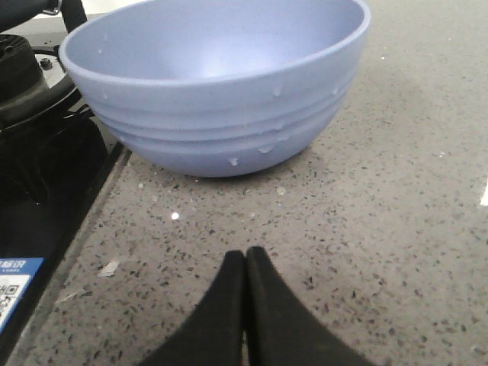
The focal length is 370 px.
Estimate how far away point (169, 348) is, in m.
0.07
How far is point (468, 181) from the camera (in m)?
0.19
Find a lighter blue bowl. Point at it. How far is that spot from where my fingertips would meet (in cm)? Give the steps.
Where the fingertips would meet: at (249, 276), depth ≈ 11.7 cm
Lighter blue bowl: at (216, 88), depth ≈ 13.1 cm
Ahead = object depth − fingertip depth = 13.1 − 11.7 = 1.4 cm
Right of the fingertips ≈ -1.2 cm
Down from the fingertips ≈ -6.2 cm
Distance = √(ahead² + right² + down²) = √(1.4² + (-1.2)² + (-6.2)²) = 6.5 cm
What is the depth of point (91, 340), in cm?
13.7
